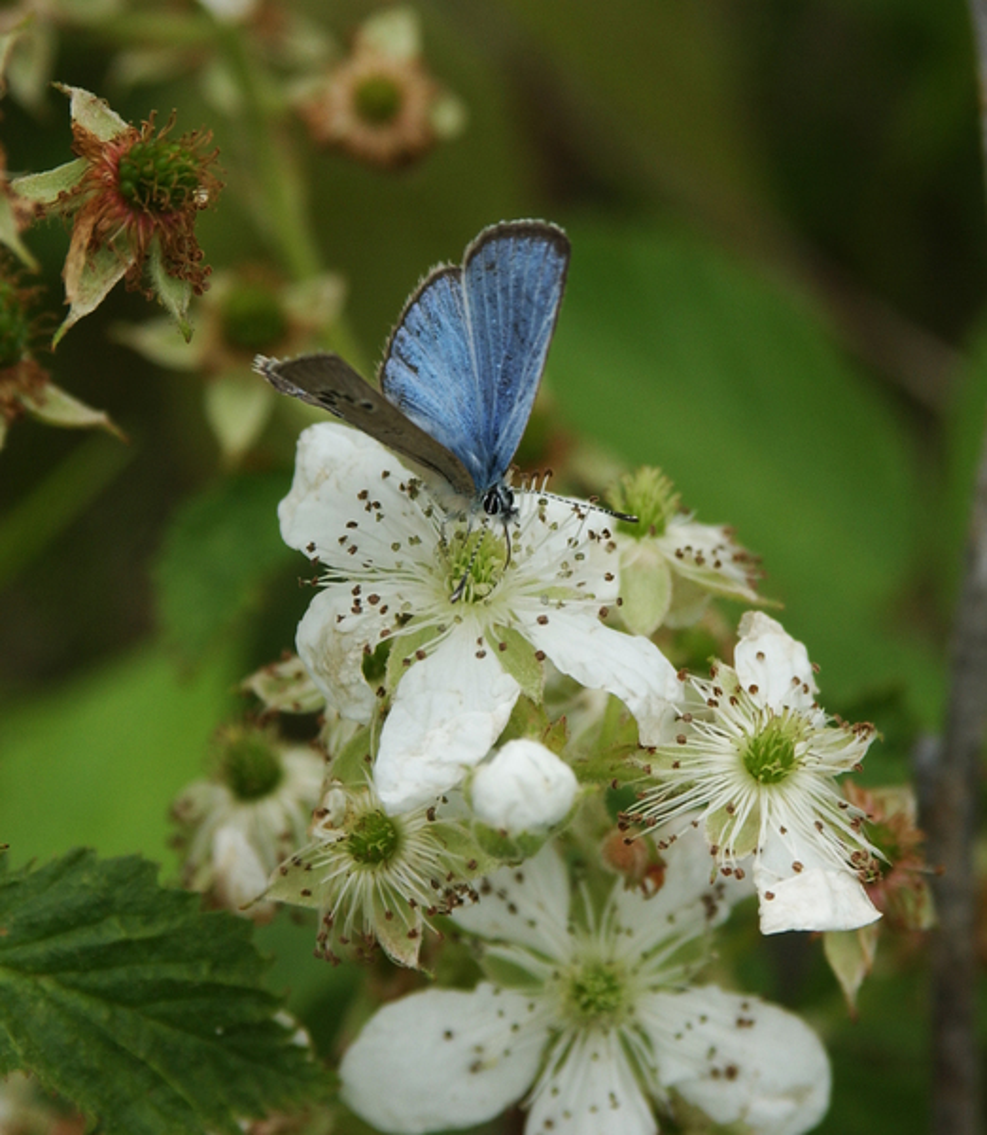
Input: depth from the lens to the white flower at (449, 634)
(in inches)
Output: 4.8in.
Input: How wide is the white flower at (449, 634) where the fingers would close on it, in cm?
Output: 2.5cm.
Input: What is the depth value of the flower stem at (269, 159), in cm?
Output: 16.3cm.
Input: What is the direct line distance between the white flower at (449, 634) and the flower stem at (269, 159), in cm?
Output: 5.6cm.
